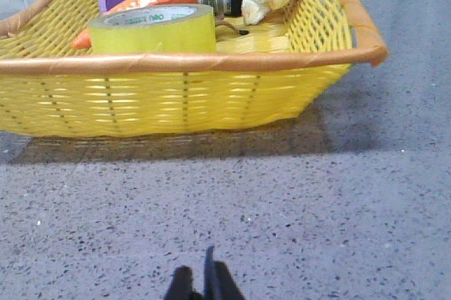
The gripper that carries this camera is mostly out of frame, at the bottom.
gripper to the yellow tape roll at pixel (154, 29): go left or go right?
That's left.
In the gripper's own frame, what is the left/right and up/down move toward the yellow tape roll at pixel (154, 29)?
Move 35 millimetres to the left and 66 millimetres up.
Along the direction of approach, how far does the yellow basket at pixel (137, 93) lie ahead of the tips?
Estimated 160 millimetres.
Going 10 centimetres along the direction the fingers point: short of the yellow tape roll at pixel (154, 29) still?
yes
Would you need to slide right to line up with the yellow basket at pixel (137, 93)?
no
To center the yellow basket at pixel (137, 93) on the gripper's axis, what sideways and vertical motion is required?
The alignment correction needed for the yellow basket at pixel (137, 93) in the end effector's frame is 38 millimetres to the left and 31 millimetres up.
